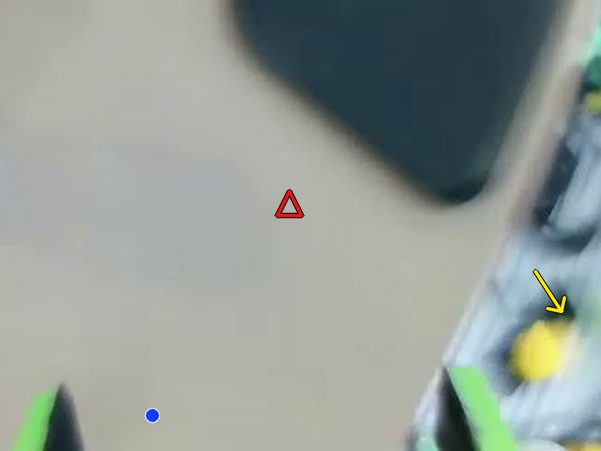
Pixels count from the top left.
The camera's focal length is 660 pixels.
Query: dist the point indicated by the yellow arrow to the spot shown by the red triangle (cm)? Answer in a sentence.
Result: It's about 45.8cm.
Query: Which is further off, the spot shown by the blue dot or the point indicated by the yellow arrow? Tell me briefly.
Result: The point indicated by the yellow arrow, by depth.
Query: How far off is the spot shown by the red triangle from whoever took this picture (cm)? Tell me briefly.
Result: 45.6cm, roughly.
